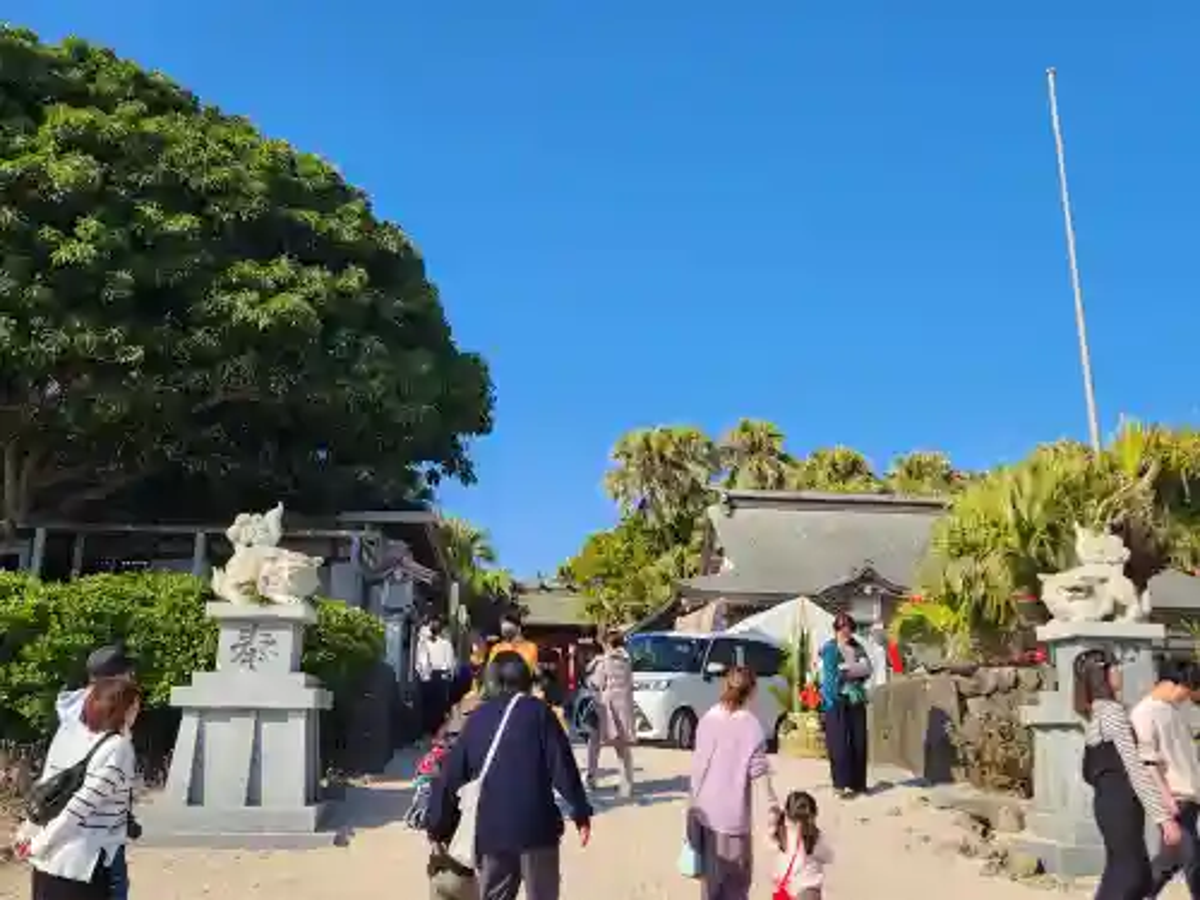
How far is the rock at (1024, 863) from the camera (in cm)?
932.0
